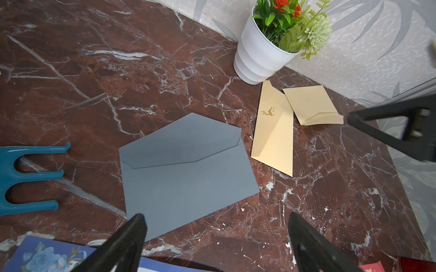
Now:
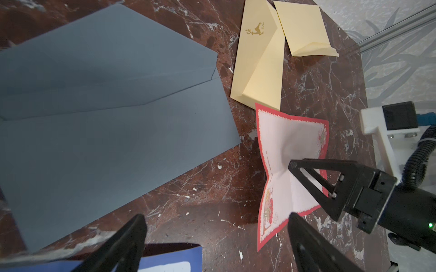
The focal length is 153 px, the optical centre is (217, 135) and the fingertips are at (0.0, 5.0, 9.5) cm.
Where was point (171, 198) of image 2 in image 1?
[208, 228]
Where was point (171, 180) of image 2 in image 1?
[208, 215]
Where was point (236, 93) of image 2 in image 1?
[255, 154]
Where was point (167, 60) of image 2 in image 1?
[210, 135]
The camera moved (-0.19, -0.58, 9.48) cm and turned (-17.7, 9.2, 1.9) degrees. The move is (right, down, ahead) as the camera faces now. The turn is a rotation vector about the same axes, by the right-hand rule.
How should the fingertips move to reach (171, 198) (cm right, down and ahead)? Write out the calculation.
Match in image 1: (208, 228)
Lens distortion: small, but non-square pixels can throw off triangulation
Depth by eye ≈ 16.7 cm
Right of the camera ≈ -5.0 cm
Down from the camera ≈ 6.5 cm
From the fingertips = (right, down, depth) − fingertips = (-5.0, 6.5, 16.7) − (0.0, 5.0, 9.5) = (-5.0, 1.5, 7.2) cm
Between the fingers? no
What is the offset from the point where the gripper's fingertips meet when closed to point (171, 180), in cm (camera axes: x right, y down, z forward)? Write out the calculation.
Match in image 1: (208, 215)
Lens distortion: small, but non-square pixels can throw off triangulation
Depth by eye ≈ 16.9 cm
Right of the camera ≈ -5.1 cm
Down from the camera ≈ 4.8 cm
From the fingertips = (right, down, depth) − fingertips = (-5.1, 4.8, 16.9) − (0.0, 5.0, 9.5) = (-5.1, -0.2, 7.4) cm
Between the fingers? no
